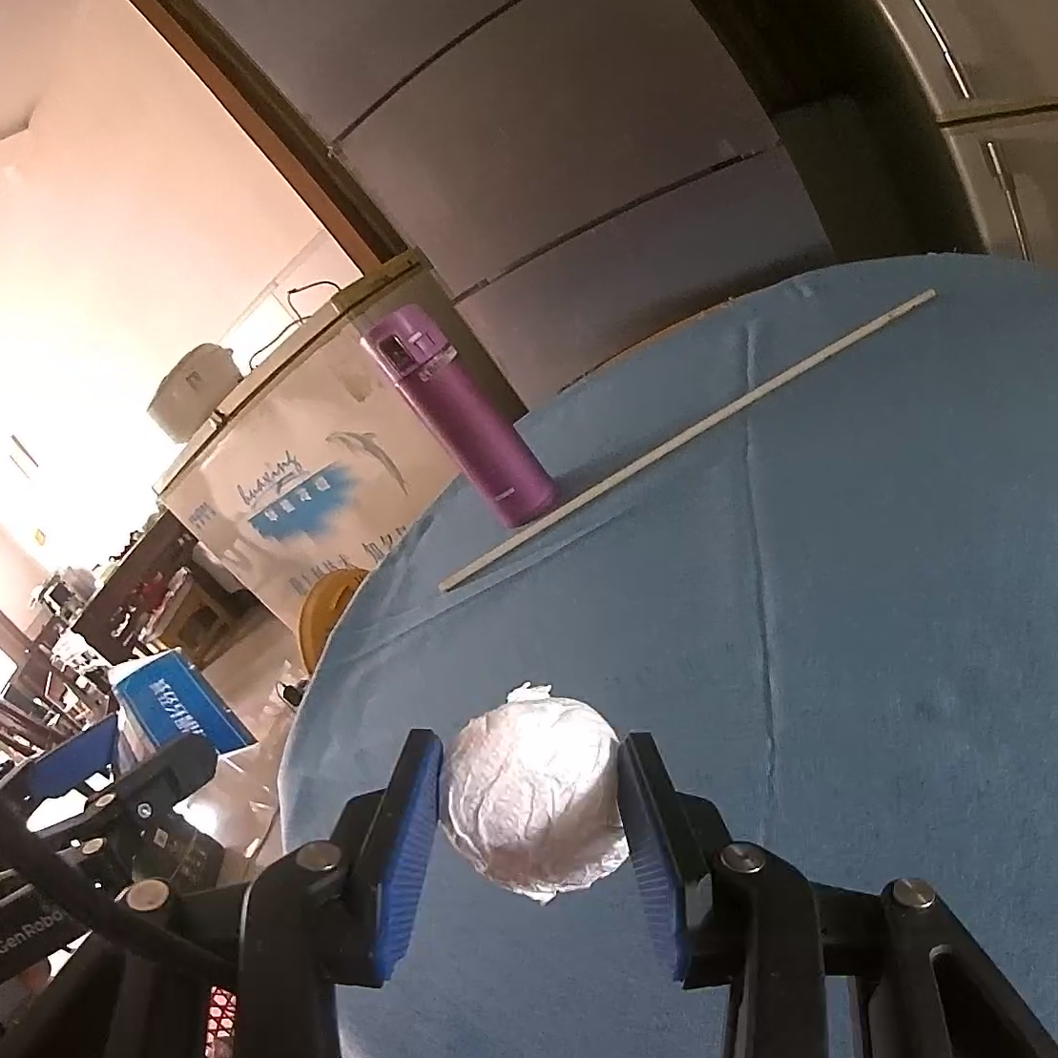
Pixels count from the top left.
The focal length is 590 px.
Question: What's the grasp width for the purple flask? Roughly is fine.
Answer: 54 mm

